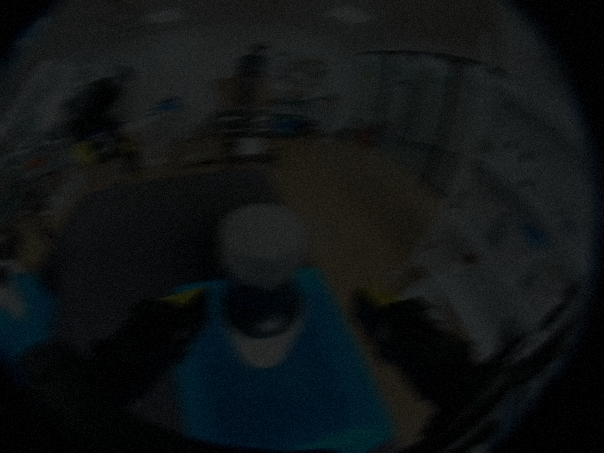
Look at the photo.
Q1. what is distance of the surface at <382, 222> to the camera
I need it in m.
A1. 1.73

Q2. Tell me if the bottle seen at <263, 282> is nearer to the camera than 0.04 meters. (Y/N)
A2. N

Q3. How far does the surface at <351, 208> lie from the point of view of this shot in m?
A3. 1.87

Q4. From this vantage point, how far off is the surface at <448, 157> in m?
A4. 2.17

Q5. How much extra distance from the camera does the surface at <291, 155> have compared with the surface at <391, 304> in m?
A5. 2.73

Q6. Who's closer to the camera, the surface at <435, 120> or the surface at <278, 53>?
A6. surface at <435, 120>

